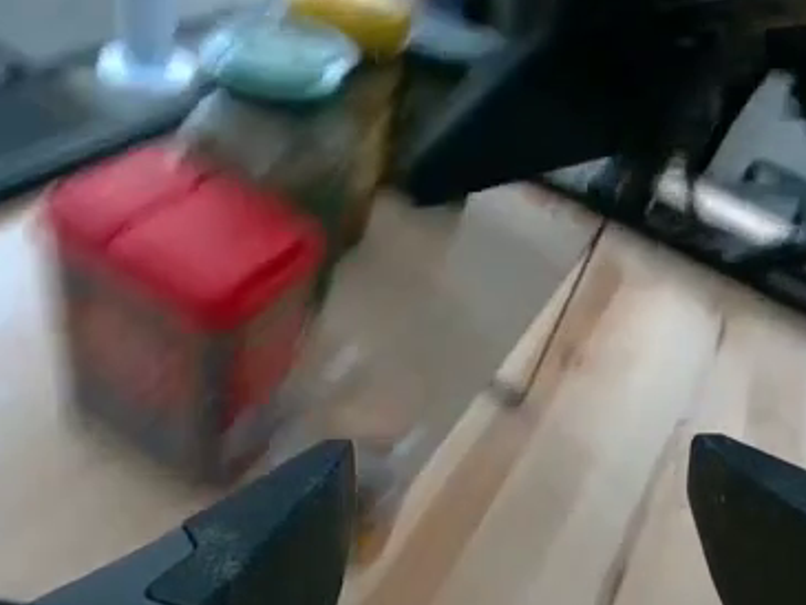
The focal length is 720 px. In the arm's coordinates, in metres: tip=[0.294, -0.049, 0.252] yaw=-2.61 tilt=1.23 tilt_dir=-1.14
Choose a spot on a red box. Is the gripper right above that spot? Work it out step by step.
Red box: pixel (182, 296)
Going straight down, the gripper lands: below the image
Offset right in the image: about -0.069 m
Offset up in the image: about 0.072 m
Image right, in the arm's axes = (cos(yaw), sin(yaw)) = (cos(-2.61), sin(-2.61)) = (-0.862, -0.507)
Image up, in the arm's axes = (-sin(yaw), cos(yaw)) = (0.507, -0.862)
Move = offset right * image right + offset up * image up = -0.069 * (-0.862, -0.507) + 0.072 * (0.507, -0.862) = (0.096, -0.027) m
Target = tip + move = (0.294, -0.049) + (0.096, -0.027) = (0.390, -0.076) m
Length of the move = sqrt(0.096^2 + (-0.027)^2) = 0.100 m
Lined up (within 0.02 m)? 0.100 >= 0.02, so no
